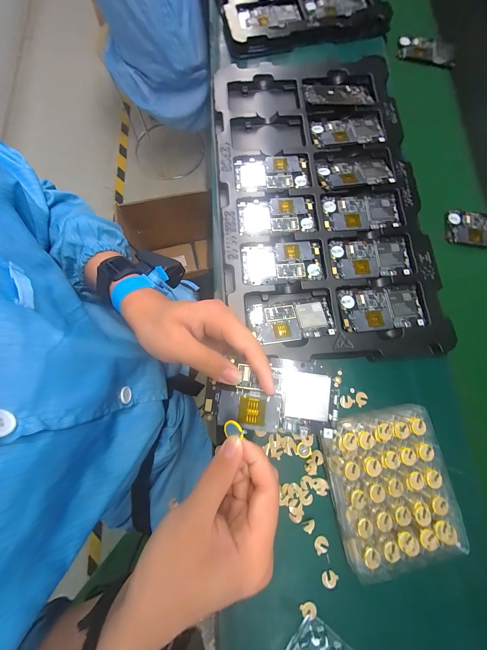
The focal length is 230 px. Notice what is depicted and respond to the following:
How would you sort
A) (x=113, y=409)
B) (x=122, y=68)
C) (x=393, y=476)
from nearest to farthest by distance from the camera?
1. (x=113, y=409)
2. (x=393, y=476)
3. (x=122, y=68)

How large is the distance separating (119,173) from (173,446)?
1.357 m

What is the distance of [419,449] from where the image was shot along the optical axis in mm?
298

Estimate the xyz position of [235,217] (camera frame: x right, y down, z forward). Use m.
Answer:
(-0.013, -0.177, 0.378)

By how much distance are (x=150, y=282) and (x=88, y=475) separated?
0.694ft

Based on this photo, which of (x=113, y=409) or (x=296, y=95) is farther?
(x=296, y=95)

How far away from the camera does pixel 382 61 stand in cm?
43.5

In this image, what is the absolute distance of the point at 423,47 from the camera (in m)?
0.485

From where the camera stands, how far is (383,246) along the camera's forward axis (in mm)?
376

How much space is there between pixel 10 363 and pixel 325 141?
53.2cm

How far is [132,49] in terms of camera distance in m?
0.765

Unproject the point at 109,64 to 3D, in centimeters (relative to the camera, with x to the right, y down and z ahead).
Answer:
(-46.7, -90.4, 79.9)

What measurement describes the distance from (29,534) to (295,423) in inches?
9.03

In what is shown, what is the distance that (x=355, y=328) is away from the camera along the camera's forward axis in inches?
13.41

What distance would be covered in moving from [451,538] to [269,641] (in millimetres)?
254

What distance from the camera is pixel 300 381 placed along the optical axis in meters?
0.221

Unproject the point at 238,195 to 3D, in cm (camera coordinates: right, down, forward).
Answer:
(-0.9, -21.9, 38.8)

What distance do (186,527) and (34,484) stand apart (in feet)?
0.398

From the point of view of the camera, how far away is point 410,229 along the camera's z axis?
379 millimetres

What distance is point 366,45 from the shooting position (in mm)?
460

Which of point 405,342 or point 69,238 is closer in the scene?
point 69,238

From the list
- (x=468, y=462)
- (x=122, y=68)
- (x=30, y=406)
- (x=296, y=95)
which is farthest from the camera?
(x=122, y=68)

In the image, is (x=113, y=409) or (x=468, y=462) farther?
(x=468, y=462)
